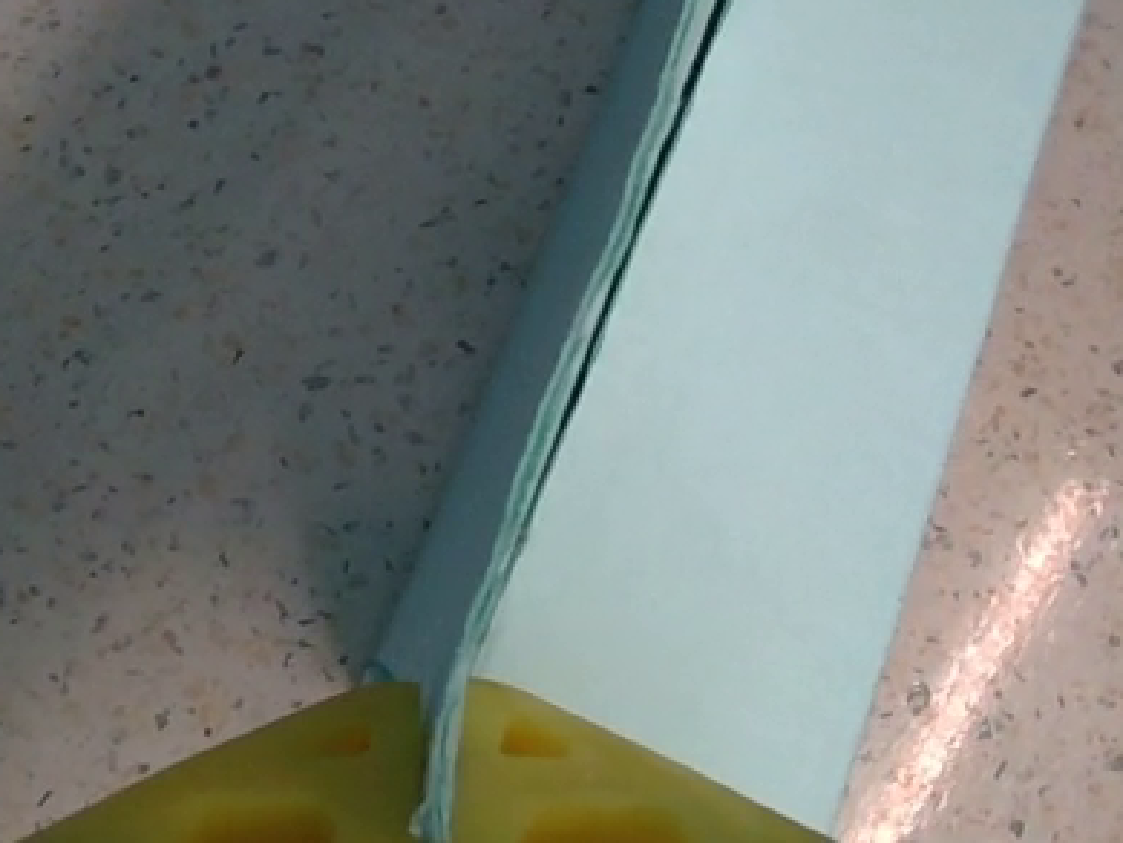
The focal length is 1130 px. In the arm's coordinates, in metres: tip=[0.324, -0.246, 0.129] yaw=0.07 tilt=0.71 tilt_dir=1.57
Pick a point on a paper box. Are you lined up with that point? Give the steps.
Paper box: at (853, 222)
Spot straight below the gripper: (398, 670)
Gap right in the picture ≈ 0.044 m
Gap up in the picture ≈ 0.049 m
Picture right, in the arm's axes = (cos(yaw), sin(yaw)) = (cos(0.07), sin(0.07)) = (0.998, 0.070)
Picture up, in the arm's axes = (-sin(yaw), cos(yaw)) = (-0.070, 0.998)
Move = gap right × picture right + gap up × picture up = 0.044 × (0.998, 0.070) + 0.049 × (-0.070, 0.998) = (0.040, 0.052) m
Target = tip + move = (0.324, -0.246) + (0.040, 0.052) = (0.364, -0.194) m
Length of the move = √(0.040² + 0.052²) = 0.066 m
Lined up (within 0.02 m)? 0.066 ≥ 0.02, so no
